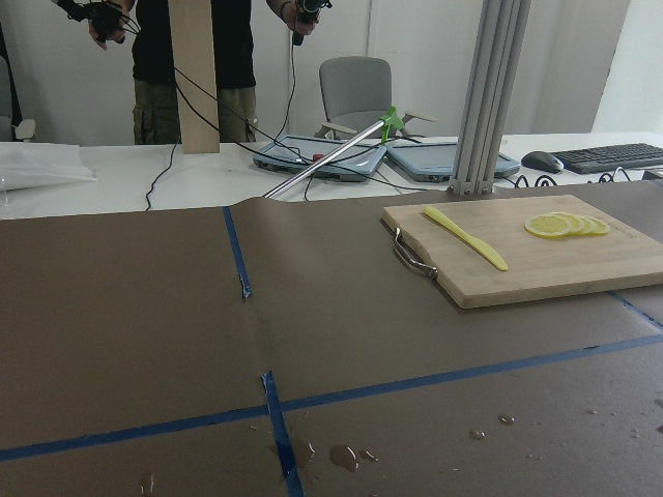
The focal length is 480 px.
Which has the lower depth value, the spot at pixel (510, 37) or the spot at pixel (592, 272)?
spot at pixel (592, 272)

Is the spot at pixel (41, 60) out past 200 in from the camera?
No

Now find how far the spot at pixel (110, 341) is from the spot at pixel (41, 60). Measure in inches.
87.2

Is the spot at pixel (586, 265) nearer than 34 in to the camera or not?
Yes

Estimate depth: the spot at pixel (110, 341). Measure in inches.
17.0

When you look at this photo, can you tell me which of the two, the spot at pixel (186, 194) or the spot at pixel (93, 337), is positioned farther away from the camera that took it?
spot at pixel (186, 194)

What is the direct line distance between the spot at pixel (510, 37) and the spot at pixel (586, 265)? Measure in inches.
13.1

Now find how far the spot at pixel (592, 272) is from the spot at pixel (186, 194). Measure in inches.
30.5

